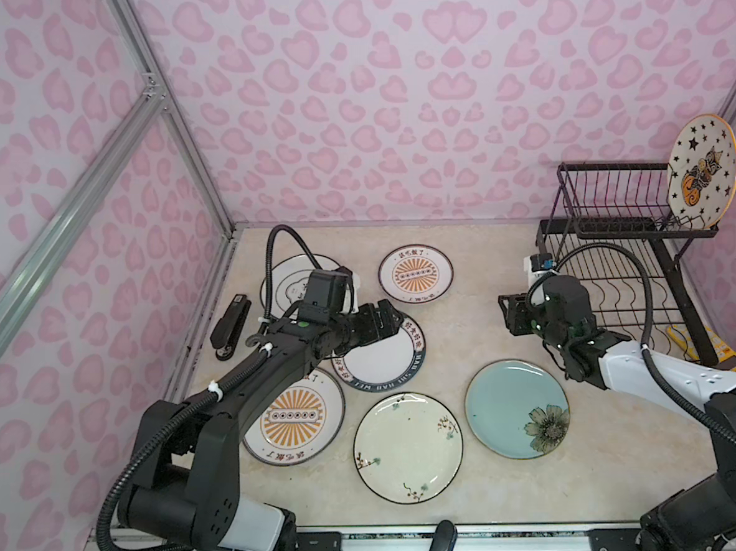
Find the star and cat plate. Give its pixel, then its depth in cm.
(702, 158), 90.1 cm
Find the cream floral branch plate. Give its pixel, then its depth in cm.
(408, 447), 85.6 cm
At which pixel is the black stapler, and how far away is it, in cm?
(239, 308), 103.8 cm
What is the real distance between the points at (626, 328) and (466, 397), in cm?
38.6
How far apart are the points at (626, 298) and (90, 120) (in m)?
1.100
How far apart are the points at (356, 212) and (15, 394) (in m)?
0.785
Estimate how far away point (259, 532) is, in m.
0.602
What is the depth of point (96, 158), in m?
0.787
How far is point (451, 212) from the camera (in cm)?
124.3
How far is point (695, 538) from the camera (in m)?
0.597
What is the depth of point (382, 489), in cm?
80.7
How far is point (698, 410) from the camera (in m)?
0.468
